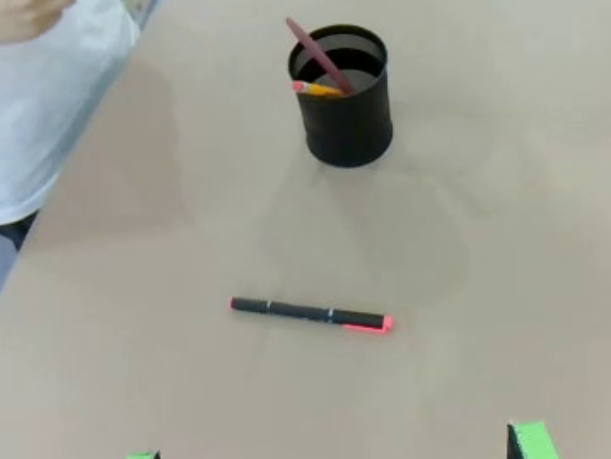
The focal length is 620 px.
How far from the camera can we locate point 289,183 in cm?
56.5

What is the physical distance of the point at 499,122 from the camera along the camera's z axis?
56.3 cm

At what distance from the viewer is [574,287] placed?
476 mm

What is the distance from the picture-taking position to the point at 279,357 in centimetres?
48.9

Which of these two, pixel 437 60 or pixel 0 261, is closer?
pixel 437 60

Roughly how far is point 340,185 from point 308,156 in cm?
4.5

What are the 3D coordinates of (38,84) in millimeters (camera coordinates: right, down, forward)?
(-313, -174, 673)

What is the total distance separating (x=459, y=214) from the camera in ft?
1.72

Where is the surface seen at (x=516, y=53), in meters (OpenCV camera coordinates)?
(0.215, -0.185, 0.600)

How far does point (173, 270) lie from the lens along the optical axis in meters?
0.54

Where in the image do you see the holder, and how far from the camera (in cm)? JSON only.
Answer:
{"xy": [347, 94], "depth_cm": 48.2}

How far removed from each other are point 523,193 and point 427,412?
21.1 centimetres

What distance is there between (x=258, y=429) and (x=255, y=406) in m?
0.02

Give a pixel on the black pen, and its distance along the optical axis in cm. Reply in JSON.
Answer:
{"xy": [308, 314], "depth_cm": 49.3}

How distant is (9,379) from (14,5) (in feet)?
1.12

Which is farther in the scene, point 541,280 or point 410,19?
point 410,19

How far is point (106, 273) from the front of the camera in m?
0.55

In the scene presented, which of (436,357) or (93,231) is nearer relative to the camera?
(436,357)

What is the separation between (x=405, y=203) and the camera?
0.54 meters
